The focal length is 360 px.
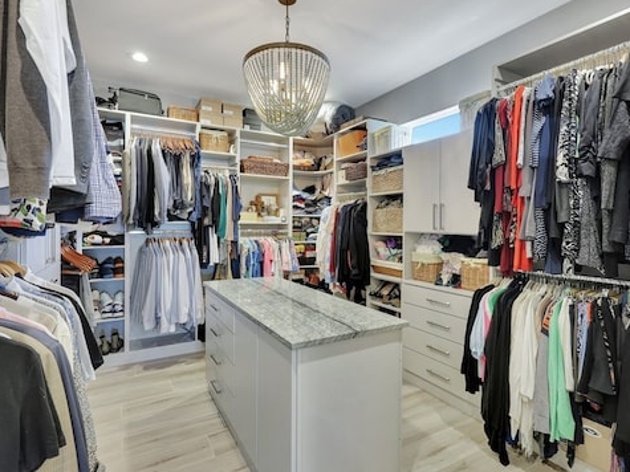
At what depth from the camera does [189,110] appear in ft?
11.9

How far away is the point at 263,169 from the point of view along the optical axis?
152 inches

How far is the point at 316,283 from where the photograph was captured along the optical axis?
4432mm

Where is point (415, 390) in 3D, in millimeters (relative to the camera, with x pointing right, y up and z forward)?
(792, -1202, 2806)

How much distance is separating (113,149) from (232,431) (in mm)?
2619

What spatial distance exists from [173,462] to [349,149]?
9.89 ft

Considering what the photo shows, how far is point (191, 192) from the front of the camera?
326 cm

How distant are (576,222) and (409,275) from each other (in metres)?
1.53

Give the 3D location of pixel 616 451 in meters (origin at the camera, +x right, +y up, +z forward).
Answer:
(1.32, -0.94, 1.56)

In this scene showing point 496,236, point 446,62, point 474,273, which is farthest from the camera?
point 446,62

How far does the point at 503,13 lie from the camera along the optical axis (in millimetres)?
2298

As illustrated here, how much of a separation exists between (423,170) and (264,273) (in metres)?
1.91

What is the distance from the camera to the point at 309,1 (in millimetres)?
2222

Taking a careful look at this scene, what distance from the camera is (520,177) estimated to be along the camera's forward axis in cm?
180

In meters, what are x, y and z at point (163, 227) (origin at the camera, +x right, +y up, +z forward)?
(-1.53, 0.09, 3.65)

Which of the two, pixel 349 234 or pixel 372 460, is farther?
pixel 349 234

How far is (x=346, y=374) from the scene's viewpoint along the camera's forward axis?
4.95 ft

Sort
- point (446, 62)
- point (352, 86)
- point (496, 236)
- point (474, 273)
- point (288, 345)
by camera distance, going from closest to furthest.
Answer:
point (288, 345), point (496, 236), point (474, 273), point (446, 62), point (352, 86)

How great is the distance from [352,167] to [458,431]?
2.49 meters

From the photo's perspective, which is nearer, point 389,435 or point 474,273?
point 389,435

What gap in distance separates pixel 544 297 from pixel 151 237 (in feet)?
10.4

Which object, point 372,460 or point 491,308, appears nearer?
point 372,460

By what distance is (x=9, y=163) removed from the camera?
2.21 feet
